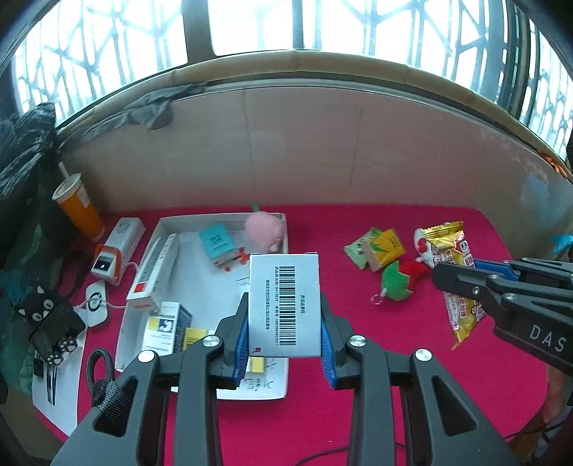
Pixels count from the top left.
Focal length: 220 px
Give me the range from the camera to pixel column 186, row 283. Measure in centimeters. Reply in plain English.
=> Pixel column 186, row 283 has a depth from the camera of 34.9 centimeters.
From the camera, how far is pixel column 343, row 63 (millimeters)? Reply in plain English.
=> Pixel column 343, row 63 sits 278 millimeters from the camera.
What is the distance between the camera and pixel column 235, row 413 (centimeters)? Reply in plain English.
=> The z-distance from the camera to pixel column 235, row 413 is 22.2 centimeters.
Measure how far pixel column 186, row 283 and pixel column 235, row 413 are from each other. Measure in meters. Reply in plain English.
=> The vector from pixel column 186, row 283 to pixel column 235, row 413 has a length of 0.227 meters.
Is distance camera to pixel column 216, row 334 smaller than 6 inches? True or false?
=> True
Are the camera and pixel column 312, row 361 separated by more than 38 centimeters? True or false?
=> False
